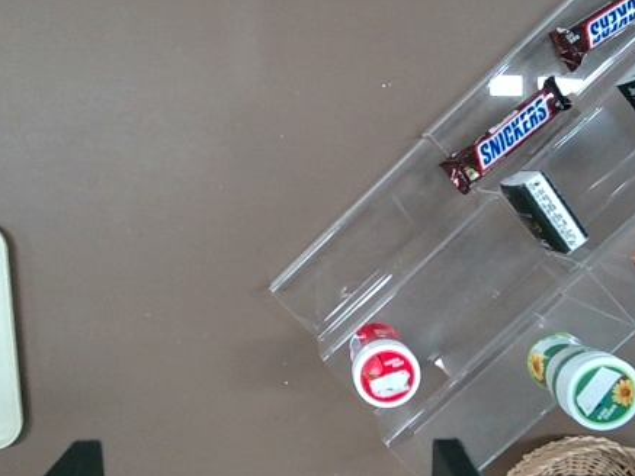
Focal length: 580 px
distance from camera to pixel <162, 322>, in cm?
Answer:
approximately 61.6 centimeters
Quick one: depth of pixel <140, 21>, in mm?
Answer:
approximately 590 millimeters
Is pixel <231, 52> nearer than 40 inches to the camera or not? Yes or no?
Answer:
yes
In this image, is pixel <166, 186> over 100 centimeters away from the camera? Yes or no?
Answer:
no
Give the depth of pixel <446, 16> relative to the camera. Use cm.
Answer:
approximately 59.3 centimeters
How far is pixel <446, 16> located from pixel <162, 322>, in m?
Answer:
approximately 0.436 meters
